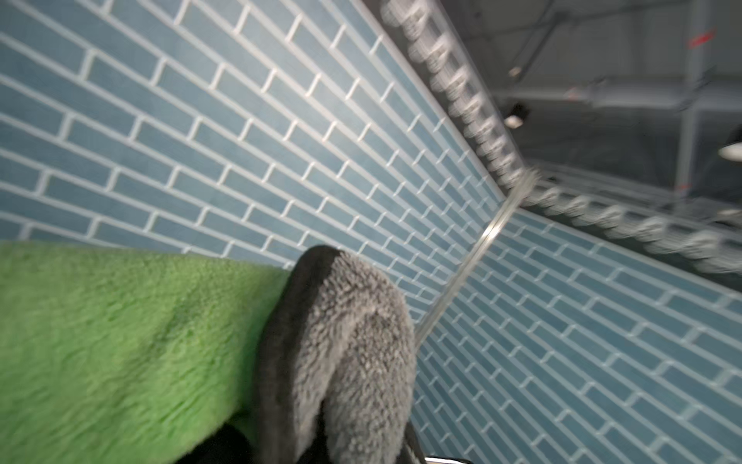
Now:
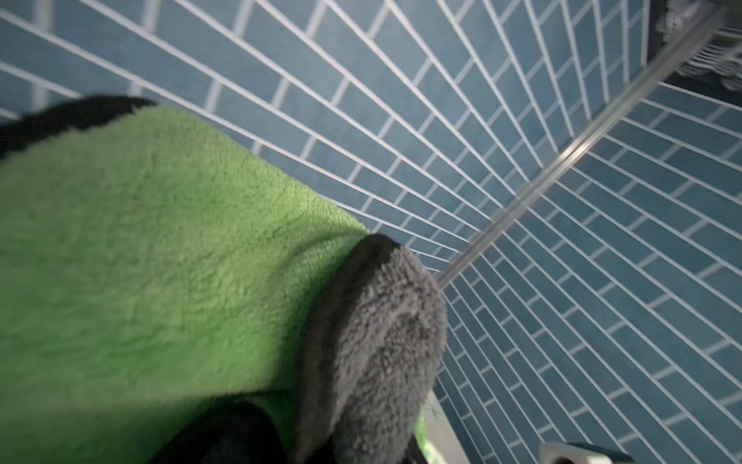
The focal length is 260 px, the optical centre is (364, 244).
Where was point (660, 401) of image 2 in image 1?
[564, 443]
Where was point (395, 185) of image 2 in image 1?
hidden
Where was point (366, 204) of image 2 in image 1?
hidden
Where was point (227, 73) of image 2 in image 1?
[239, 235]
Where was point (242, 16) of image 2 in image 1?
[250, 211]
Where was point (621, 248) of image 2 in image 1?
[517, 320]
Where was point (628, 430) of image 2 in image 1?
out of view
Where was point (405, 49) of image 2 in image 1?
[340, 212]
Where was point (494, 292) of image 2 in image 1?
[442, 366]
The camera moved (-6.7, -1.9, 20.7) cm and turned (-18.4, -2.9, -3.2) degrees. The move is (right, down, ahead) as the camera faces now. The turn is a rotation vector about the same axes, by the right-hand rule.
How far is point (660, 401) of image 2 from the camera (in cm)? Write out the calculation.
Same point in image 1: (564, 443)
Lens distortion: small, but non-square pixels can throw off triangulation
Depth by eye ≈ 47.2 cm
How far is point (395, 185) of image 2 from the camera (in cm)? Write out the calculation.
Same point in image 1: hidden, so can't triangulate
Depth by eye ≈ 48.0 cm
